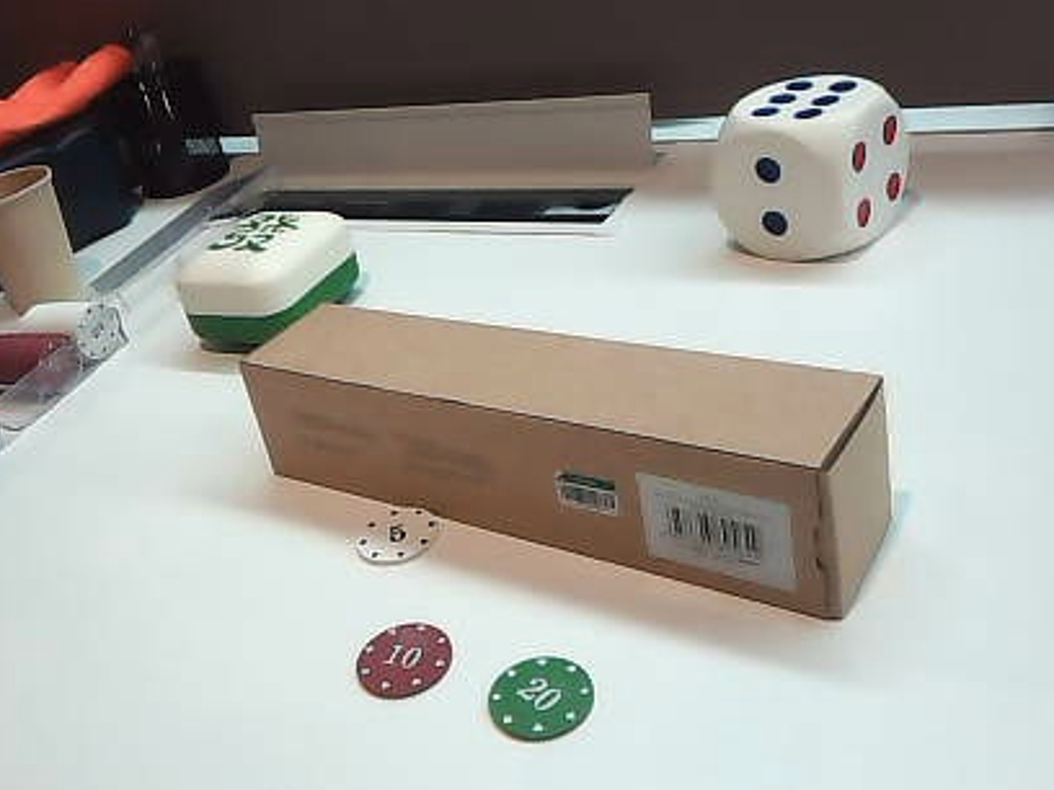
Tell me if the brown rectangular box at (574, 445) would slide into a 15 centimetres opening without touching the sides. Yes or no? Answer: yes
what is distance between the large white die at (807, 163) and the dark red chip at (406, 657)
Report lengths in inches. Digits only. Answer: 13.8
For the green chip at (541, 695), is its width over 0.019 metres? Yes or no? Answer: yes
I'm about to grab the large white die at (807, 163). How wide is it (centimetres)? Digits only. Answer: 10.9
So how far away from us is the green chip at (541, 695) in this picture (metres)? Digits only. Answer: 0.428
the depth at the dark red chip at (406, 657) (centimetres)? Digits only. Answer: 46.3
